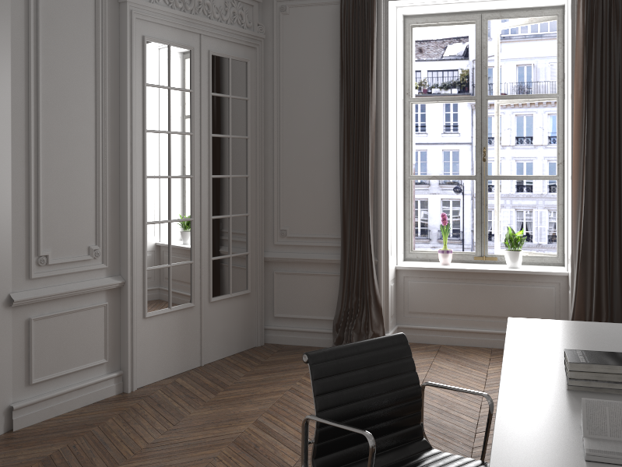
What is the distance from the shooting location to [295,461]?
3772 mm

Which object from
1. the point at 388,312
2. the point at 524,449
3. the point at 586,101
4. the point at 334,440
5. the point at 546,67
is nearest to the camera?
the point at 524,449

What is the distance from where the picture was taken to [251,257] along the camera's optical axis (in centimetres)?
606

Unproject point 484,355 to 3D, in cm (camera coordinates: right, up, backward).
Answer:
(146, -102, -583)

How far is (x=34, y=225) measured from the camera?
4.32m

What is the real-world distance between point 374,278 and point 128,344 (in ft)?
6.83

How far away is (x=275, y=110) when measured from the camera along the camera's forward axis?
6113 millimetres

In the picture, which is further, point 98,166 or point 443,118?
point 443,118

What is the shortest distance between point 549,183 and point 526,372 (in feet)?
21.5

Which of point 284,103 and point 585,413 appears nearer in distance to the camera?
point 585,413

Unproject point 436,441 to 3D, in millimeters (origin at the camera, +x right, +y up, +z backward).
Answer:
(717, -1182, -4019)

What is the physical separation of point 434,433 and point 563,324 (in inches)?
42.1

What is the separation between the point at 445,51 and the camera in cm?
903

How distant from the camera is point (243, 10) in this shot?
227 inches

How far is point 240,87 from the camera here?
19.1 ft

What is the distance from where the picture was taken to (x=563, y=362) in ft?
9.44

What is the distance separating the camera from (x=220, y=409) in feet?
15.1

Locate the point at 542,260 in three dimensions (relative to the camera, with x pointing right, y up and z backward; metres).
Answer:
(2.09, -0.24, -6.17)

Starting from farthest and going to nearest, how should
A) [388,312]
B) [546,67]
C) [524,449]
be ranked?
[546,67]
[388,312]
[524,449]

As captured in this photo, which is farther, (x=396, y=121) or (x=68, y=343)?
(x=396, y=121)

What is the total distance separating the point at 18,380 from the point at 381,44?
12.2 ft

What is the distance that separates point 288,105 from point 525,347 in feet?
11.8

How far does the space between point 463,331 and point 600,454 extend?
4261 millimetres
